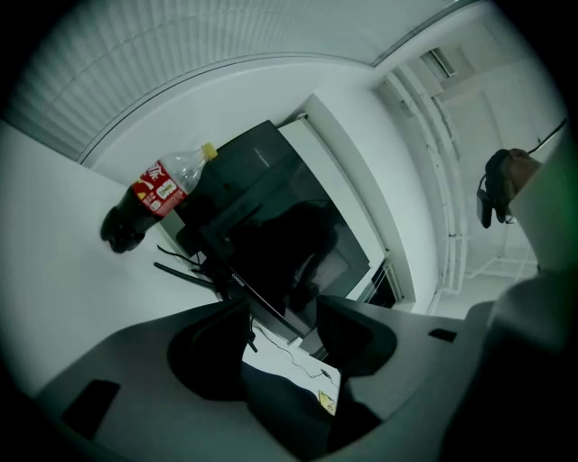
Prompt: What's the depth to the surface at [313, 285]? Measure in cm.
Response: 40.0

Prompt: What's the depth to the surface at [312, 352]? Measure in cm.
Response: 54.6

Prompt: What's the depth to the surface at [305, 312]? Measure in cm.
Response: 39.5

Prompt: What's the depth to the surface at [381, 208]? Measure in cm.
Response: 89.1

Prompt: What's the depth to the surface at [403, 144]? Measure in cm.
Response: 108.6

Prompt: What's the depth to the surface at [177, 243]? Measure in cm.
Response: 37.7

